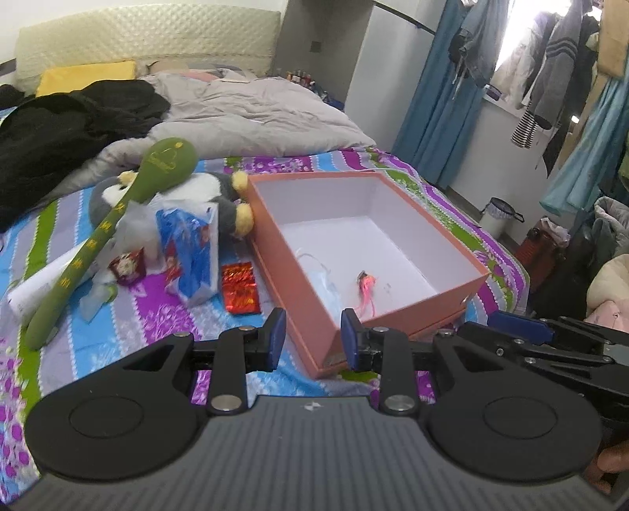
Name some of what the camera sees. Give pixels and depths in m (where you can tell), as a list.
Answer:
- red foil packet [240,287]: 0.453 m
- grey duvet [252,118]
- green plush stick [169,161]: 0.444 m
- bin [497,214]: 1.867 m
- blue tissue pack [193,247]: 0.394 m
- small pink toy [366,285]: 0.485 m

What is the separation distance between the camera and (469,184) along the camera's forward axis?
2.226m

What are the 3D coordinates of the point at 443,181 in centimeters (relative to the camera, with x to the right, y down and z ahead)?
(112.4, -56.6, 234.2)

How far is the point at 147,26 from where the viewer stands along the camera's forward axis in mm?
1189

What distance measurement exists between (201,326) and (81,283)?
22.3 cm

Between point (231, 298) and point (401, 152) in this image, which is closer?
point (231, 298)

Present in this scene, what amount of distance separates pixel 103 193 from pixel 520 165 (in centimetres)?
244.9

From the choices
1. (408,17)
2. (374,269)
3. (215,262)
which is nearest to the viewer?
(215,262)

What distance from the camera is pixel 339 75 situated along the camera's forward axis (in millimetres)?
1897

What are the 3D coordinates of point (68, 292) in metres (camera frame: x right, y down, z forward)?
(-0.360, 0.067, 0.316)

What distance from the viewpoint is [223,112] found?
2.842 feet

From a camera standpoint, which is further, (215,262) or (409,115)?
(409,115)

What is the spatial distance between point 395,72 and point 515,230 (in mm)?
1565

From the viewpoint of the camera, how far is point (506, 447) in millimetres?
38

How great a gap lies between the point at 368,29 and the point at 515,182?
157.2 centimetres

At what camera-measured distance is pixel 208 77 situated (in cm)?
112.3

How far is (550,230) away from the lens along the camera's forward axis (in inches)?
51.03

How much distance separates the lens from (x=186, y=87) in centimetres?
96.7
